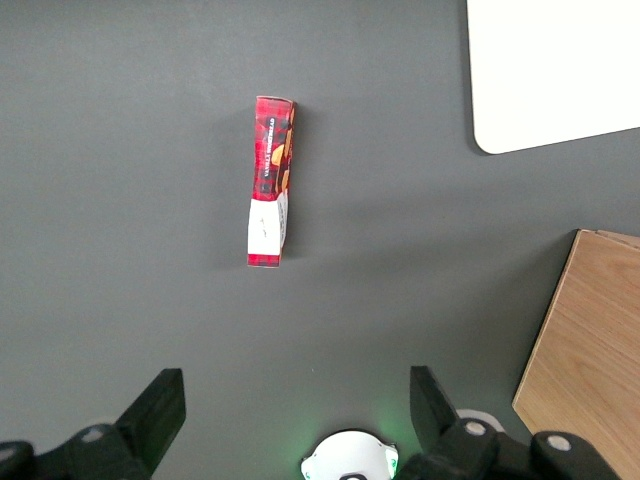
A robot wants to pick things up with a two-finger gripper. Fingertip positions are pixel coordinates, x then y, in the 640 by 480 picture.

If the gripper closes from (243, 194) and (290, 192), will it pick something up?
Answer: Yes

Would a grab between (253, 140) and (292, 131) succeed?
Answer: No

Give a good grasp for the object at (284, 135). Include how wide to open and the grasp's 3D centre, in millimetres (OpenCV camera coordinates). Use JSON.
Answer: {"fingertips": [[247, 181], [288, 185]], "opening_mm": 52, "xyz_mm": [-70, -79, 497]}

